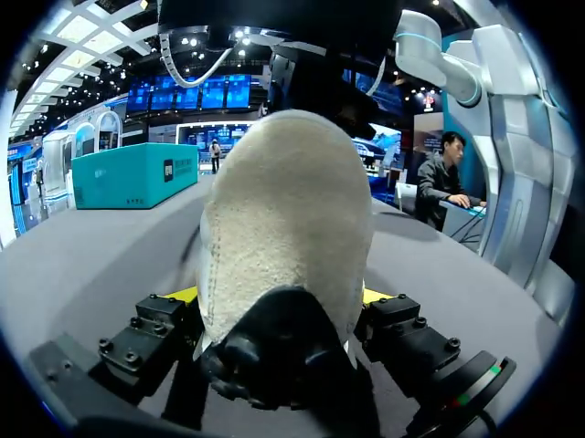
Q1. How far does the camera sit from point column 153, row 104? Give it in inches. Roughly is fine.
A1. Approx. 151 in

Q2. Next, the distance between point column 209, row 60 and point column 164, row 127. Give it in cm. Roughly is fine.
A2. Approx. 227 cm

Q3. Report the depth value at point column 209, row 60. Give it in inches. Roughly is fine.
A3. Approx. 135 in

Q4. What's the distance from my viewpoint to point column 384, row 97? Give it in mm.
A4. Approx. 2298 mm

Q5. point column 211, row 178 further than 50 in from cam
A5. No

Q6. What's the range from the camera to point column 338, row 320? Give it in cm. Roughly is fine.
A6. Approx. 6 cm

